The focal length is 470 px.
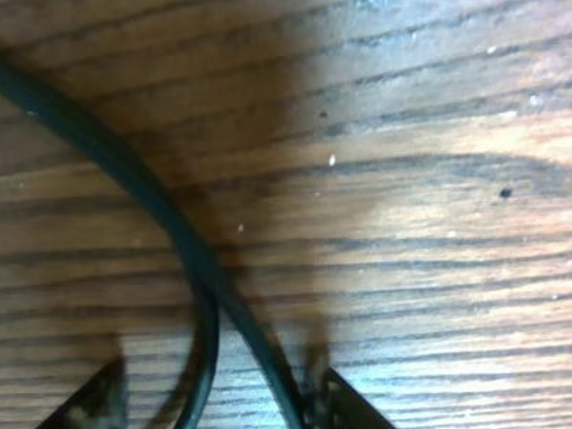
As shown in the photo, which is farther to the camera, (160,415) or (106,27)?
(160,415)

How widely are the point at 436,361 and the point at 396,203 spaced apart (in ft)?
0.12

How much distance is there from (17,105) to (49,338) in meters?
0.04

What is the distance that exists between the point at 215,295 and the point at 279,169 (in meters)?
0.03

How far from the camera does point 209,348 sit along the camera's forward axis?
0.09m

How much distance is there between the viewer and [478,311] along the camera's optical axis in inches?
3.71

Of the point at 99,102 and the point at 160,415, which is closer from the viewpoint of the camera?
the point at 99,102

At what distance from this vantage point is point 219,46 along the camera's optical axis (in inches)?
2.82

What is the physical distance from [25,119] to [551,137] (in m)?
0.09

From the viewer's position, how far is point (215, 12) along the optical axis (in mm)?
70

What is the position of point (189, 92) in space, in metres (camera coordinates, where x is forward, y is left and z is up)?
(0.073, 0.016, 0.020)

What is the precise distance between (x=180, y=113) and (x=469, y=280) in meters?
0.06

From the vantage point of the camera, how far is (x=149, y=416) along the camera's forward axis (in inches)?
3.76

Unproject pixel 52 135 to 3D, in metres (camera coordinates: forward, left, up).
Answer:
(0.073, 0.039, 0.013)

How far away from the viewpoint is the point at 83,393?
0.07 meters

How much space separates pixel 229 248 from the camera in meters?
0.08

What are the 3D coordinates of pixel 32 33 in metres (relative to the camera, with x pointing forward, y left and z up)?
(0.067, 0.039, 0.028)

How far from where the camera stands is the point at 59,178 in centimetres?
7.5

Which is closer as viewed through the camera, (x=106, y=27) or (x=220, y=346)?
(x=106, y=27)

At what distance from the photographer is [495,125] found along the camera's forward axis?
0.267ft

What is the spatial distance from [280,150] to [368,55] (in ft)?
0.07
